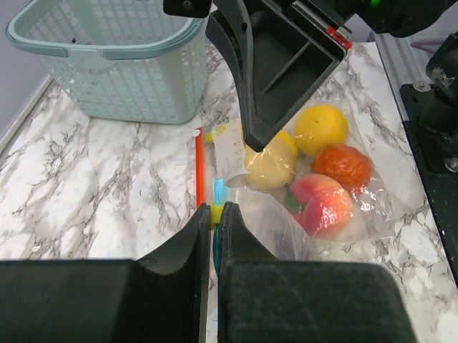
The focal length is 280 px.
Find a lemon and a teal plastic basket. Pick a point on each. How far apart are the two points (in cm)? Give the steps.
Lemon: at (322, 124), depth ≈ 39.8 cm
Teal plastic basket: at (129, 61), depth ≈ 38.7 cm
Gap in the image plane ≈ 28.4 cm
Depth gap = 39.8 - 38.7 = 1.1 cm
Straight-line distance = √(gap in the image plane² + depth gap²) = √(28.4² + 1.1²) = 28.4 cm
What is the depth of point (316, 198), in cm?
33.6
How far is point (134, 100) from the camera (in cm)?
46.2
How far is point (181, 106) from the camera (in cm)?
47.4
